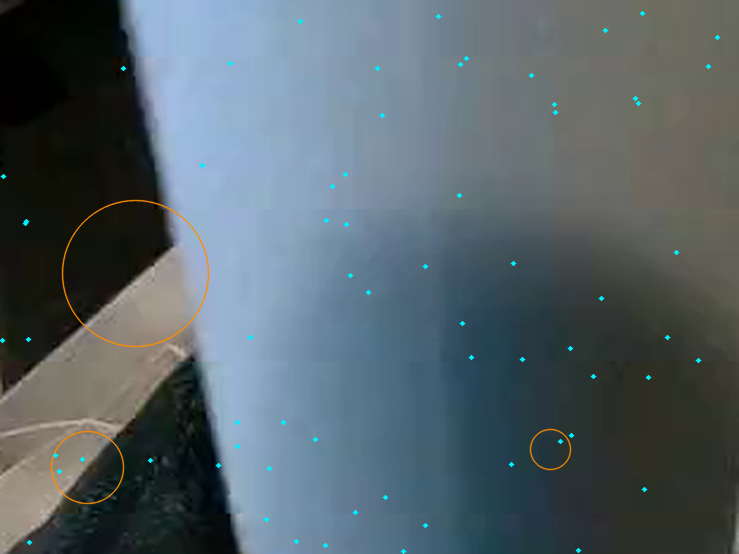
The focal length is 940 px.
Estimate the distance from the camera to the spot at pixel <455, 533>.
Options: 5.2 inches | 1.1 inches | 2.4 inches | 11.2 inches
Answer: 2.4 inches
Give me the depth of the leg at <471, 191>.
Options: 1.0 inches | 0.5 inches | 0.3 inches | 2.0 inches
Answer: 2.0 inches
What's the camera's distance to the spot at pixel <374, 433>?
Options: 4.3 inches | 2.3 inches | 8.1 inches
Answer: 2.3 inches
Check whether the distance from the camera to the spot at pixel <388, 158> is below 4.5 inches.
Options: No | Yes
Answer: Yes
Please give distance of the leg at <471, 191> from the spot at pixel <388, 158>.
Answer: 0.2 inches
